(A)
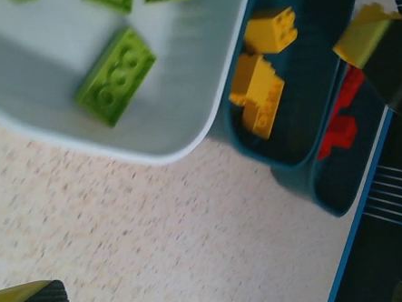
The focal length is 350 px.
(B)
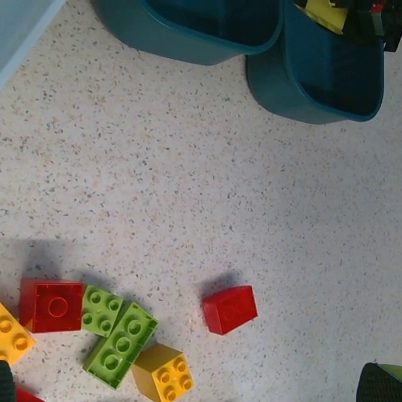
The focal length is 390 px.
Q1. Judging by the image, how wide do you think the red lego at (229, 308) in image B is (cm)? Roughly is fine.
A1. 4 centimetres

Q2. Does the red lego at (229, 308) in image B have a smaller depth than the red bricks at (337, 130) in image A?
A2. yes

